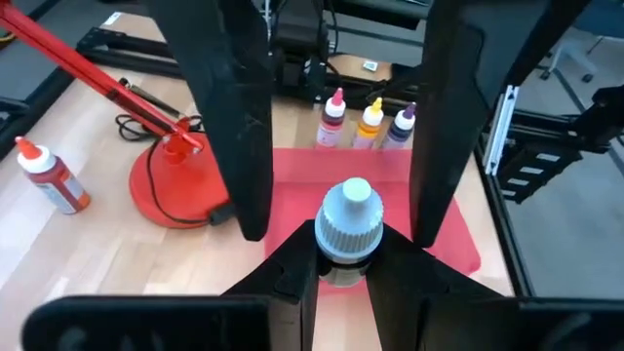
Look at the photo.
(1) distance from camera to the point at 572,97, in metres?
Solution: About 2.269 metres.
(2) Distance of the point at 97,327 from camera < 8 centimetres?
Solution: yes
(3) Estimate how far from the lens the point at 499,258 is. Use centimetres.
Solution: It's about 45.7 centimetres away.
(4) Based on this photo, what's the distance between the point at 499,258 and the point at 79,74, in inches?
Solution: It comes to 22.8 inches.
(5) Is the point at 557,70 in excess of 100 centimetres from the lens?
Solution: yes
